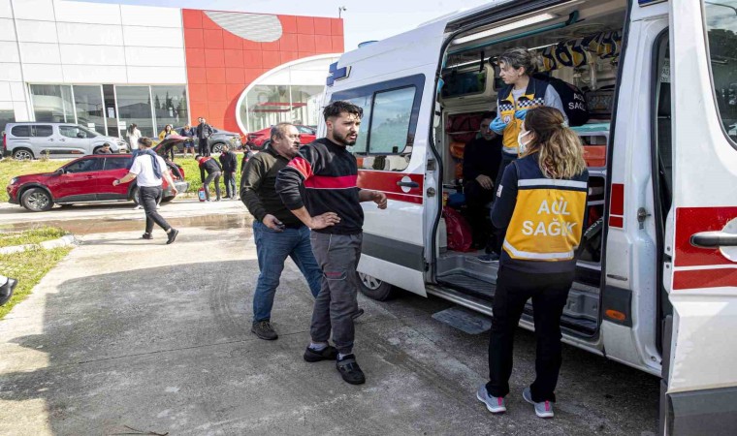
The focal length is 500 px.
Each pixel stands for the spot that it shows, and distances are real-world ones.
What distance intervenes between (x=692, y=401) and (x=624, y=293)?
68 centimetres

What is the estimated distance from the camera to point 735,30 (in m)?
2.07

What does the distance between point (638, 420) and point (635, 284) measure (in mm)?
895

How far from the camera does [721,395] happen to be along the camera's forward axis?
2012 mm

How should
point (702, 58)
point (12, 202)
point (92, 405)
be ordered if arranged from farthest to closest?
point (12, 202), point (92, 405), point (702, 58)

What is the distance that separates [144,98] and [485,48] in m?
25.6

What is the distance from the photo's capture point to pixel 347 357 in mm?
3504

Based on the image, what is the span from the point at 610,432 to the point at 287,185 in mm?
2328

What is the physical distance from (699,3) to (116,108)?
2871 centimetres

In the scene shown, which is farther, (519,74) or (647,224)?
(519,74)

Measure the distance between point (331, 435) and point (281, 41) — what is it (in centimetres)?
2870

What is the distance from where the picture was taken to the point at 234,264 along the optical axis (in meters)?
6.78

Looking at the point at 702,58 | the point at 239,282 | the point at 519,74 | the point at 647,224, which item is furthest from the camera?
the point at 239,282

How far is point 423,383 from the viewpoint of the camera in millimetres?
3371

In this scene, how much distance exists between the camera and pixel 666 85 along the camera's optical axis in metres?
2.62

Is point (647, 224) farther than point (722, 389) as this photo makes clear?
Yes

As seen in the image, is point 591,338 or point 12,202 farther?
point 12,202

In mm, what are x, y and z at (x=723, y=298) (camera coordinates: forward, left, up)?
(2008, -1430, -326)

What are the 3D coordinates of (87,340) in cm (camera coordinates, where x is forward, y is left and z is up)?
(425, 239, -105)

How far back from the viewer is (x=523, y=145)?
273 cm

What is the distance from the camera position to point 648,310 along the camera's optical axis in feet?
8.18

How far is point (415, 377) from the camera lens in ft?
11.3

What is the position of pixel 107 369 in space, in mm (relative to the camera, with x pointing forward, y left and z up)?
(3701, 1938, -1126)
